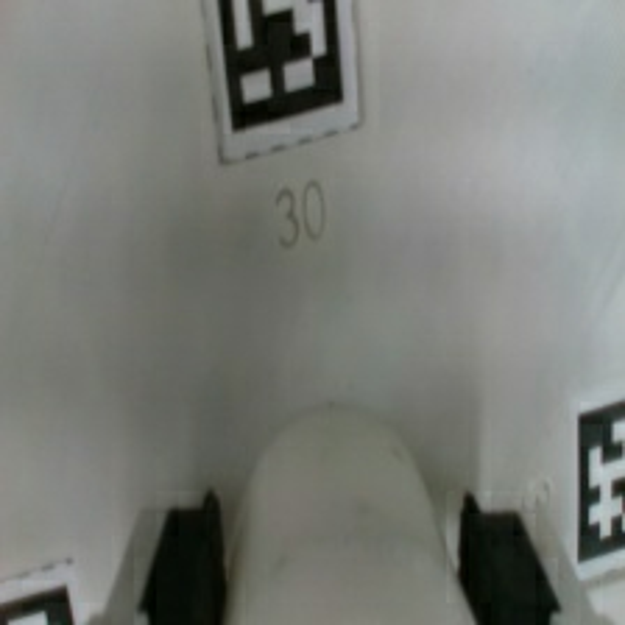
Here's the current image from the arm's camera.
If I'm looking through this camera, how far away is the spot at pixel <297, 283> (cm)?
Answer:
8.4cm
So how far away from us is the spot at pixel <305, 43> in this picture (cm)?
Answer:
7.9cm
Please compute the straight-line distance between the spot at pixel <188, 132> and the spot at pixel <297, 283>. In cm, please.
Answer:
2.5cm
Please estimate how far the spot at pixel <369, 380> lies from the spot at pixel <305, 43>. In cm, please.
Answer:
3.8cm
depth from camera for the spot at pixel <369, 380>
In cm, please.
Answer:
8.7cm
